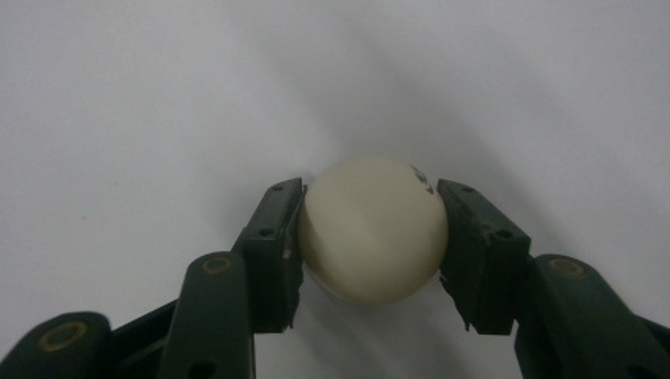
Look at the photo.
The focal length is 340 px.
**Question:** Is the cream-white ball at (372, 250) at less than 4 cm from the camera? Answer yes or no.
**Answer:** No.

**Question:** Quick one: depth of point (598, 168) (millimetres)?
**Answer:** Point (598, 168) is at a depth of 121 mm.

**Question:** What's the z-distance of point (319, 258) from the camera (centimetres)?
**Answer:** In camera coordinates, point (319, 258) has a depth of 8.4 cm.

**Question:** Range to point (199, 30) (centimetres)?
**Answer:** From the viewpoint of this photo, point (199, 30) is 12.0 cm away.

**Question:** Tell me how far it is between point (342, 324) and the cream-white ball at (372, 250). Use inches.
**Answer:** The cream-white ball at (372, 250) lies at a distance from point (342, 324) of about 1.8 in.

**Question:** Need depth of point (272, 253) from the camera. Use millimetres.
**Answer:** The camera is separated from point (272, 253) by 73 mm.

